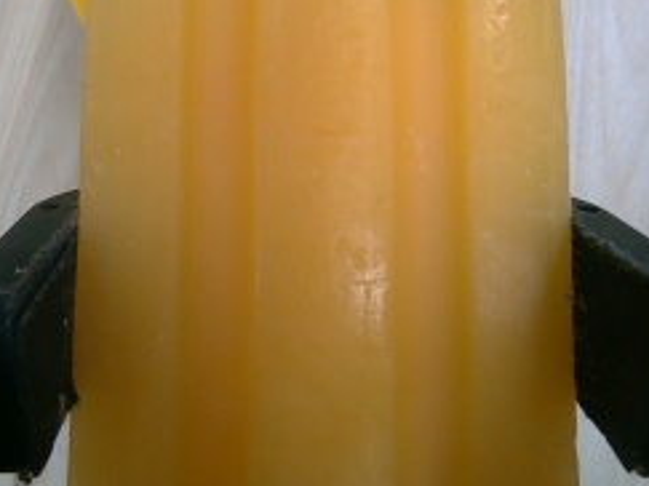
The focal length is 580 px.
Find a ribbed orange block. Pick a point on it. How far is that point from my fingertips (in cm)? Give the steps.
Where the fingertips would meet: at (308, 225), depth ≈ 11.4 cm
Ribbed orange block: at (324, 343), depth ≈ 7.5 cm
Ahead = object depth - fingertip depth = 7.5 - 11.4 = -3.9 cm
Right of the fingertips ≈ -0.1 cm
Down from the fingertips ≈ 1.3 cm
Total distance = √(ahead² + right² + down²) = √((-3.9)² + (-0.1)² + 1.3²) = 4.1 cm
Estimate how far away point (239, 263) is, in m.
0.077
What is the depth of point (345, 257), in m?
0.076
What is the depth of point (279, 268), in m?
0.076
